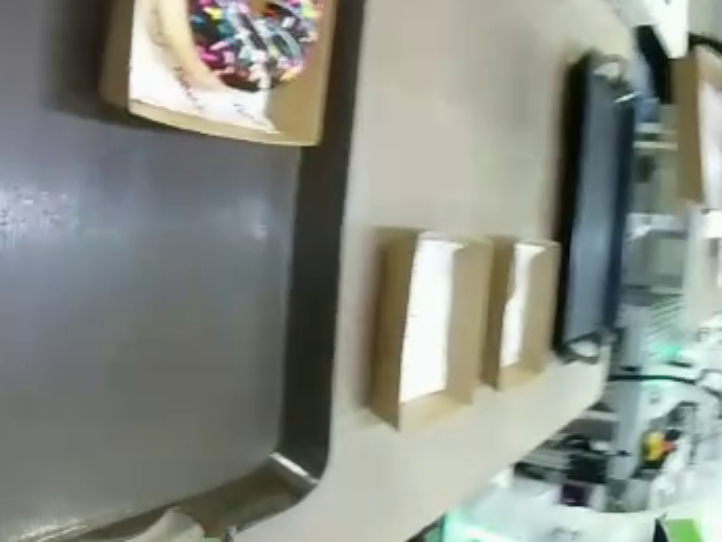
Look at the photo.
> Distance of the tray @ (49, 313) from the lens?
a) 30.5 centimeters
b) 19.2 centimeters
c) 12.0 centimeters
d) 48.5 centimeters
a) 30.5 centimeters
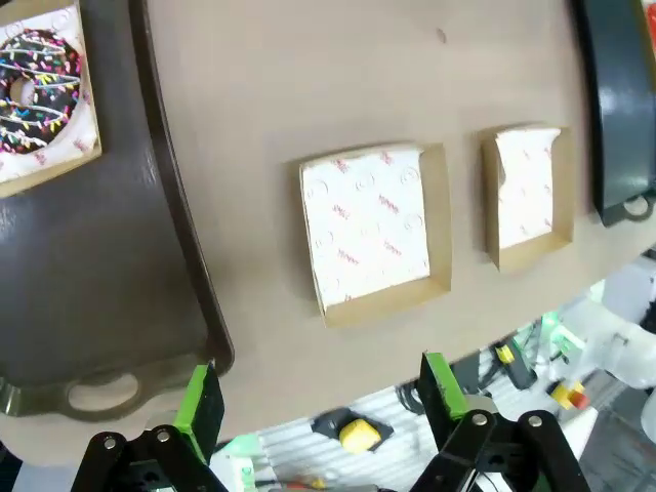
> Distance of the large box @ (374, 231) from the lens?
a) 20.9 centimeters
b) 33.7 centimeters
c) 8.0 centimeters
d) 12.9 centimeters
b) 33.7 centimeters
